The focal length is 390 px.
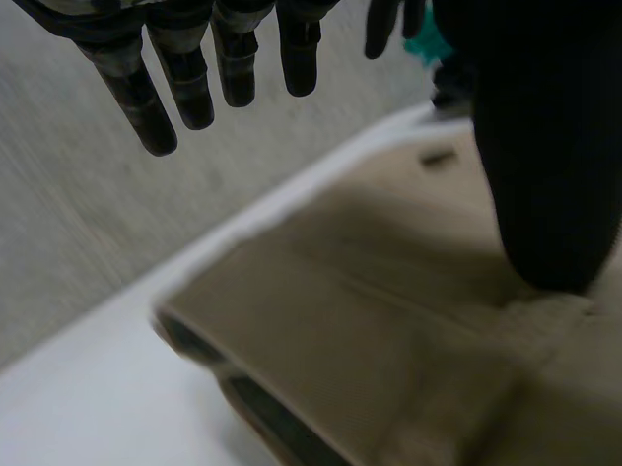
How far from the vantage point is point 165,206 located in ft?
1.972

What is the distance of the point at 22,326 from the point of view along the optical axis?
499 mm

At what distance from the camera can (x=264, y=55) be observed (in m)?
0.696

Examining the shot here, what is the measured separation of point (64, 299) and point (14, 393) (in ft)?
0.469

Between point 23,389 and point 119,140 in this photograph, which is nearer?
point 23,389

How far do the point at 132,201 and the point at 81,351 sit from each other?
23.3 centimetres

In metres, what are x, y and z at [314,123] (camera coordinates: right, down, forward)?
(0.008, -0.216, 0.764)

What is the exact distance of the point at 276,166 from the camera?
2.346 feet

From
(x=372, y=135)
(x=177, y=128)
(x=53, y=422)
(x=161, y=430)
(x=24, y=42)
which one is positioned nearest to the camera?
(x=161, y=430)

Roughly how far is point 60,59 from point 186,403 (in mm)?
509

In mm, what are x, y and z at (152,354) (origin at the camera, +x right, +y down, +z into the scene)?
(-136, 104, 329)

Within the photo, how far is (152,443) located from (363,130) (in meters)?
0.737

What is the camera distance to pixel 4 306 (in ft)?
1.600

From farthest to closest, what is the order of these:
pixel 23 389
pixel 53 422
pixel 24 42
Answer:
pixel 24 42, pixel 23 389, pixel 53 422

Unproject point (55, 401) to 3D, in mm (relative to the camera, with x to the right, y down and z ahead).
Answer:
(-223, 147, 334)

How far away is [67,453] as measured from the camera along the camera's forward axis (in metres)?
0.254

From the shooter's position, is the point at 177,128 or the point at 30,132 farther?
the point at 177,128

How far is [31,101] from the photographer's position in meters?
0.500

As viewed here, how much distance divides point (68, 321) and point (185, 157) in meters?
0.292

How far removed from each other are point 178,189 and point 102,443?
427 millimetres

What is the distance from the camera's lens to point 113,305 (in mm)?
530

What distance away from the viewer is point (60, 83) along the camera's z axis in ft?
1.700
